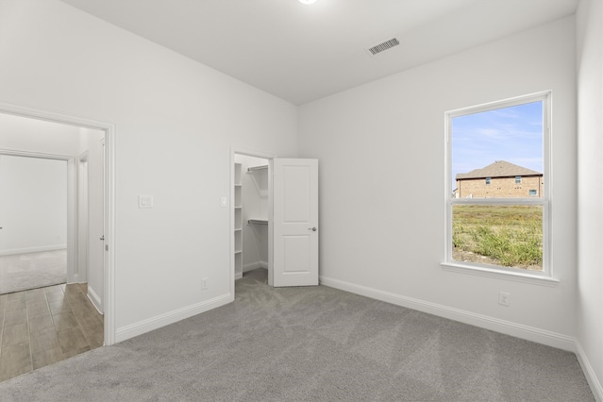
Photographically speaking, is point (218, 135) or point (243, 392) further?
point (218, 135)

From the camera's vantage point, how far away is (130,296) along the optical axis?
8.44 ft

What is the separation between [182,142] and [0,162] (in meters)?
7.02

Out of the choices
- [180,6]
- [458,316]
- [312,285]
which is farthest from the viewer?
[312,285]

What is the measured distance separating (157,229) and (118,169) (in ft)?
2.26

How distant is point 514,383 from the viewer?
1924 mm

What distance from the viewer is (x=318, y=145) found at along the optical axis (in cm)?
427

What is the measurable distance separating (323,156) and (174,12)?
2561 mm

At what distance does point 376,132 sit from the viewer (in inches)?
141

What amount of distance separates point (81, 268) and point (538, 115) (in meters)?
6.25

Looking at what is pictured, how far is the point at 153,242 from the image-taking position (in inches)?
108

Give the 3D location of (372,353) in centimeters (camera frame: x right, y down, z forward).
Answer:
(61, 131, 229)

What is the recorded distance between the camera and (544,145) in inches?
99.9

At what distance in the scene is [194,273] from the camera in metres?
3.10

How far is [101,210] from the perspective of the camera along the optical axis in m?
3.24

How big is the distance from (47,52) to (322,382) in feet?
10.8

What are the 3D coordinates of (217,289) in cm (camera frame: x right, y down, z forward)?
(-105, 110, 332)

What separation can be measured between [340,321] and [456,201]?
73.3 inches

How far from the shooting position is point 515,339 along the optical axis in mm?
2526

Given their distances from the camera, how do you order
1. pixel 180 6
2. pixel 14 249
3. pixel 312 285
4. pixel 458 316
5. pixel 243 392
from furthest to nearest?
pixel 14 249 > pixel 312 285 > pixel 458 316 > pixel 180 6 > pixel 243 392

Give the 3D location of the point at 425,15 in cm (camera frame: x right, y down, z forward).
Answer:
(109, -164, 235)

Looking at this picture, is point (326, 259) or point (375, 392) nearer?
point (375, 392)
